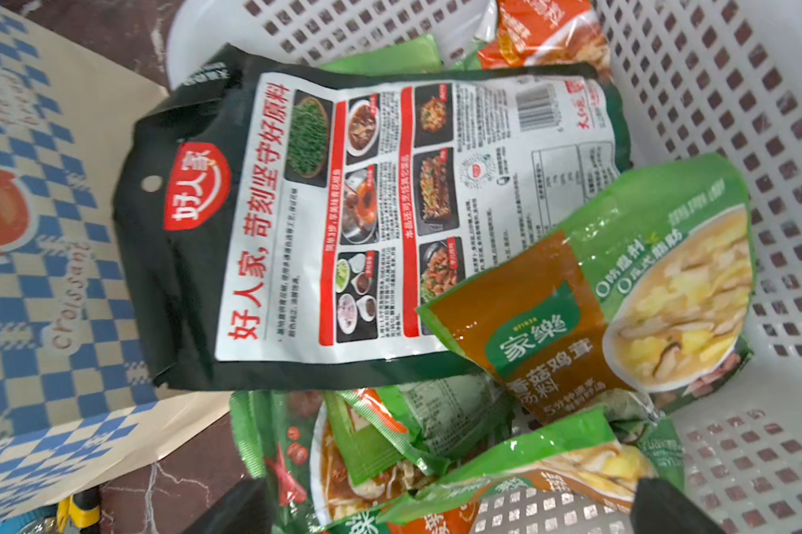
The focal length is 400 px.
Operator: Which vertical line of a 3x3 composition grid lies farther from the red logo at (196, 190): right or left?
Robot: right
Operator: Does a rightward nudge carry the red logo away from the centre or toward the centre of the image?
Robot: toward the centre
